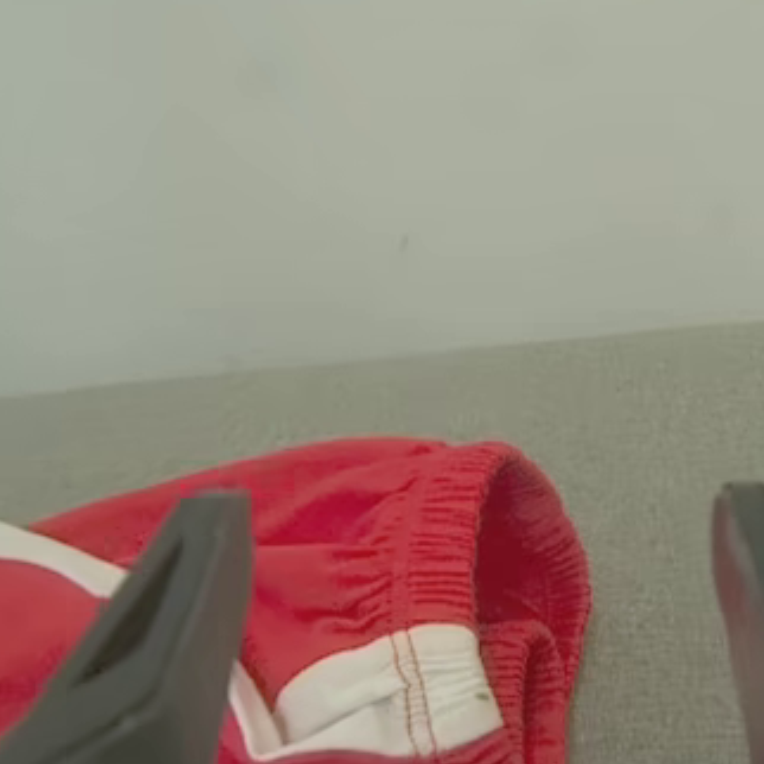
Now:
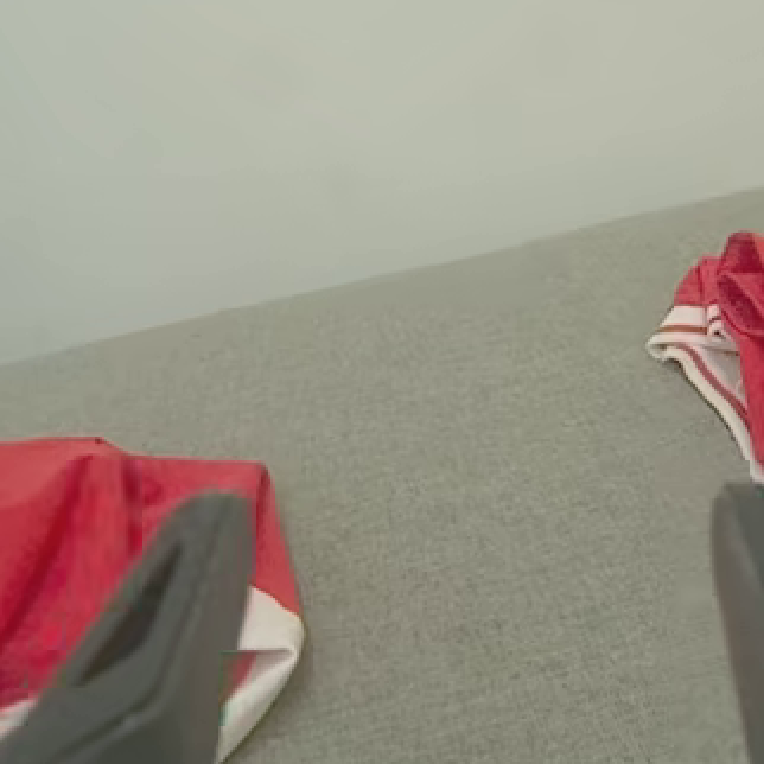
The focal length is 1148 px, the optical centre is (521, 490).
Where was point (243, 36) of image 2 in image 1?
[679, 52]
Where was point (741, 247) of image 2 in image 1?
out of view
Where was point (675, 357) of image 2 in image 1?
out of view
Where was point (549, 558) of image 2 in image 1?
out of view
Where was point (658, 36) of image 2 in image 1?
out of view
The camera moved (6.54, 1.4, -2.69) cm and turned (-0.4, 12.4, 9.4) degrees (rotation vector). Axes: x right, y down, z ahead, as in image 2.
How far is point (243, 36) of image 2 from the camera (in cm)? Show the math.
In image 1: (679, 52)
Lens distortion: small
With the camera's turn undone = (679, 52) rotated by (0.4, -12.4, -9.4) degrees = (356, 43)
Parallax in x = 356 - 243 = 113 px
Pixels from centre = 356 - 521 = -165 px
Depth = (focal length * move right - pixels from centre * move ahead) / parallax = (1148 * 6.54 - (-165) * (-2.69)) / 113 = (7507.92 - 443.85) / 113 = 7064.07 / 113 = 62.5 cm
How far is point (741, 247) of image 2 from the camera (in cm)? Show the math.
In image 1: out of view, so can't triangulate
Depth by eye ~ 37.9 cm
